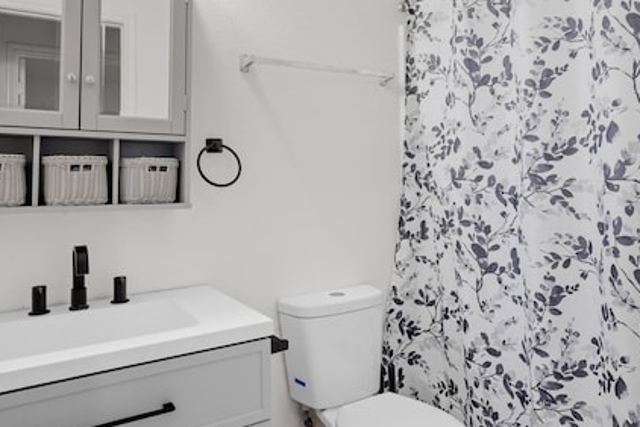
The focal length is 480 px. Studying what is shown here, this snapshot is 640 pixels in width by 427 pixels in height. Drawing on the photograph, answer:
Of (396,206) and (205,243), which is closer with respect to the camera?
(205,243)

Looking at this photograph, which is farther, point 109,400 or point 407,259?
point 407,259

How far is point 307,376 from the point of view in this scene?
68.8 inches

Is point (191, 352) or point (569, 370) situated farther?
point (569, 370)

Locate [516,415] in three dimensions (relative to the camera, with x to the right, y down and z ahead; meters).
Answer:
(0.65, 0.67, 1.65)

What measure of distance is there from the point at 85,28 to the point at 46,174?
42cm

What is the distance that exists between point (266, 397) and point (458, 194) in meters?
1.00

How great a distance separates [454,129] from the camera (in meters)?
1.81

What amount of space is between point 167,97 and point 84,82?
9.0 inches

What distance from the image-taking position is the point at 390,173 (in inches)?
82.7

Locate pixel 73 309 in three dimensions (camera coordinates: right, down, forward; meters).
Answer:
(-0.70, 0.27, 1.36)

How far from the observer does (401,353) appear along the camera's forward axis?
2068mm

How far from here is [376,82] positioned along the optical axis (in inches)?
80.4

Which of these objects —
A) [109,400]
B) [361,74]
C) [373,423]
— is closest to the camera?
[109,400]

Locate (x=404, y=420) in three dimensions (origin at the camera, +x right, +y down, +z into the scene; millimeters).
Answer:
(274, 675, 1618)

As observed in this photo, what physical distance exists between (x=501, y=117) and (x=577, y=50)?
0.31 m

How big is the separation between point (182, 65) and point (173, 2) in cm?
19

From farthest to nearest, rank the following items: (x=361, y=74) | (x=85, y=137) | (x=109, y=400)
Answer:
(x=361, y=74) > (x=85, y=137) > (x=109, y=400)

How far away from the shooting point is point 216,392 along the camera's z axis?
1220 millimetres

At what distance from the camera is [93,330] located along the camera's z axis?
138 centimetres

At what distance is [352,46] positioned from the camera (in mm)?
1975

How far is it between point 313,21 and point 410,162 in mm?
708

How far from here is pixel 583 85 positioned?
4.58 feet
